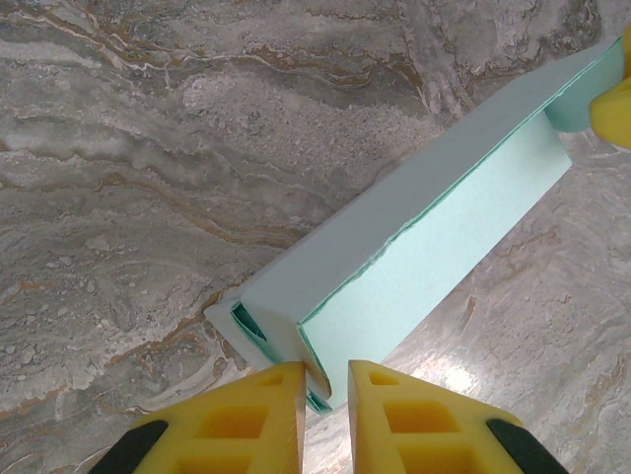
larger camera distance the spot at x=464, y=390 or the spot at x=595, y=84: The spot at x=464, y=390
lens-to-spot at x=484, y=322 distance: 0.257 meters
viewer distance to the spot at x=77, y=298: 0.183 meters
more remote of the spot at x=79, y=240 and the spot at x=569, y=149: The spot at x=569, y=149
